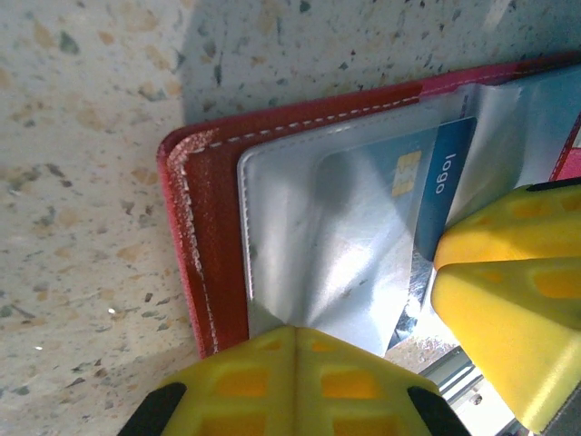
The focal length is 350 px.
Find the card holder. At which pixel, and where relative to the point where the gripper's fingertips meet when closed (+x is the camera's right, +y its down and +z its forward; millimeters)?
(213, 200), offset (-15, -37, -30)

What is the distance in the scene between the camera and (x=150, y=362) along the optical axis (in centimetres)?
7.9

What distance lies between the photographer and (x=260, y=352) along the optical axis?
7.5 cm

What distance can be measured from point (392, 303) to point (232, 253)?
67 mm

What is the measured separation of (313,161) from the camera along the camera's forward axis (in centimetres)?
6.9

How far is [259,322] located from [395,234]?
44mm

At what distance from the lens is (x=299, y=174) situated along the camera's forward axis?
6.9cm

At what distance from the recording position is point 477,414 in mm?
364

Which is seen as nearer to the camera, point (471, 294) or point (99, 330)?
point (99, 330)

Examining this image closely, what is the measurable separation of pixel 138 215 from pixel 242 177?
0.063 feet

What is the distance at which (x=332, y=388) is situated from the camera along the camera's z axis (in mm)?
72

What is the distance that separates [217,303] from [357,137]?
0.046 meters

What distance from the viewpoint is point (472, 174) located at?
105 millimetres

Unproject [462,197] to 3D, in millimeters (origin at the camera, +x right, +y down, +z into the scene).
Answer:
(53, -6, 108)

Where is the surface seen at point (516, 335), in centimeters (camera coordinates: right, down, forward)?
(5.2, 2.7, 8.1)

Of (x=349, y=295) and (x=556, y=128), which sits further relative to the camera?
(x=556, y=128)

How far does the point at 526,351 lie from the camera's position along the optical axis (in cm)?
8.0

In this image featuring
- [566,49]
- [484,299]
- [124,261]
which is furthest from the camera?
[566,49]
